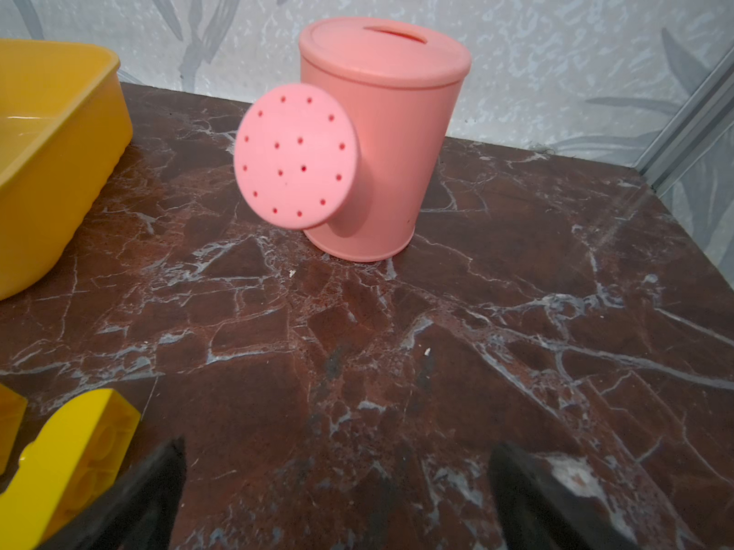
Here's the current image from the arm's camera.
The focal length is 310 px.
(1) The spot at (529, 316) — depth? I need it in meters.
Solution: 0.226 meters
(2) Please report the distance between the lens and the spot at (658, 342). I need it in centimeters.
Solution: 23.2 centimeters
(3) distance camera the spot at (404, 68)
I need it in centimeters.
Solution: 15.0 centimeters
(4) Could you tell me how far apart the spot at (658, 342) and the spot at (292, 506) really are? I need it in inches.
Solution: 9.9 inches
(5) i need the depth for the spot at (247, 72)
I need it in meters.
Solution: 0.388 meters
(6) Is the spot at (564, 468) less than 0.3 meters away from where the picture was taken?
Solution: yes
